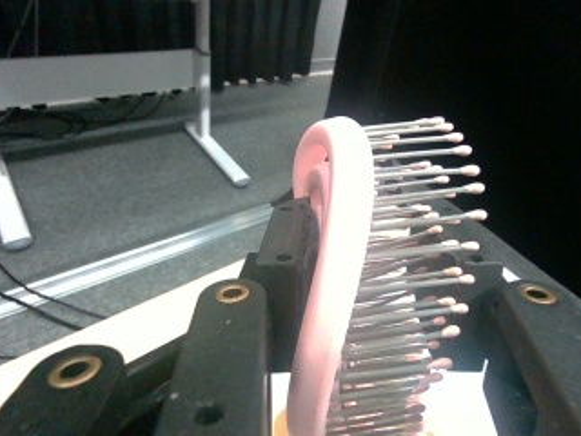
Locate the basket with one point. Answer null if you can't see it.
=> null
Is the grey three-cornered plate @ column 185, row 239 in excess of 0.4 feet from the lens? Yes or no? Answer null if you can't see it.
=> null
